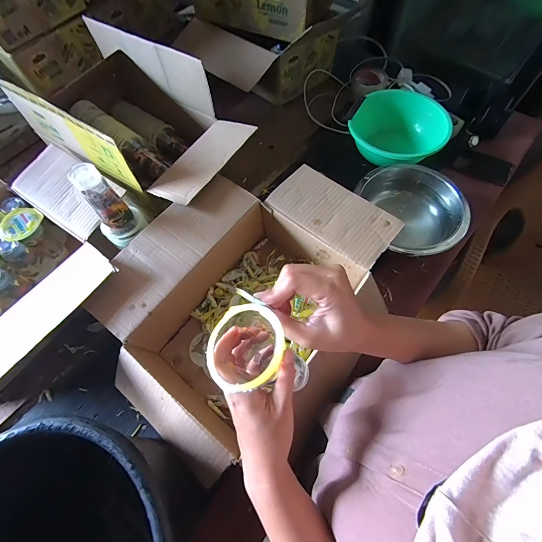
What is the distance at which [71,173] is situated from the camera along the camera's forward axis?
0.419 m

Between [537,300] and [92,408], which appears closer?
[92,408]

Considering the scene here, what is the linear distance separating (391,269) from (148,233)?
484 millimetres

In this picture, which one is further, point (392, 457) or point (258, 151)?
point (258, 151)

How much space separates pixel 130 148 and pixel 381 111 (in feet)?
2.041

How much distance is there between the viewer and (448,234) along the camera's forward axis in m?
0.622

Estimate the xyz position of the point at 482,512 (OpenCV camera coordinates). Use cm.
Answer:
(12.2, 14.0, 16.6)

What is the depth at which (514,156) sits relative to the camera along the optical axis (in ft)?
2.631

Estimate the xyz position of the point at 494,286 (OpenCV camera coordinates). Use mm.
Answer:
(835, 57, 1075)

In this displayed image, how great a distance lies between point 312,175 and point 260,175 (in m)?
0.217

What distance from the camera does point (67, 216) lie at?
1.797 feet

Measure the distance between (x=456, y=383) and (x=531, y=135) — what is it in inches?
35.17

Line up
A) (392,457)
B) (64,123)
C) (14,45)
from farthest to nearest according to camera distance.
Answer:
(14,45), (64,123), (392,457)

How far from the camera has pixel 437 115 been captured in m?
0.687

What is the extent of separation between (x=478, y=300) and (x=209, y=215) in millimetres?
1095

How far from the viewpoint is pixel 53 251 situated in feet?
2.011

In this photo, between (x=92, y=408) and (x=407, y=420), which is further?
(x=92, y=408)

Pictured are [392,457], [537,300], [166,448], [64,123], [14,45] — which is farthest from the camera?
[537,300]

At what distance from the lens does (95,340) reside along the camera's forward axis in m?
0.574

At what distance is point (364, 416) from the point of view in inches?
12.36

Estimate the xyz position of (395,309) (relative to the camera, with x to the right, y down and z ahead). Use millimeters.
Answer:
(249, 77, 575)

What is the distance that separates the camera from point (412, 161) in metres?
0.630

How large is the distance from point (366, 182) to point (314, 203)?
0.174 meters
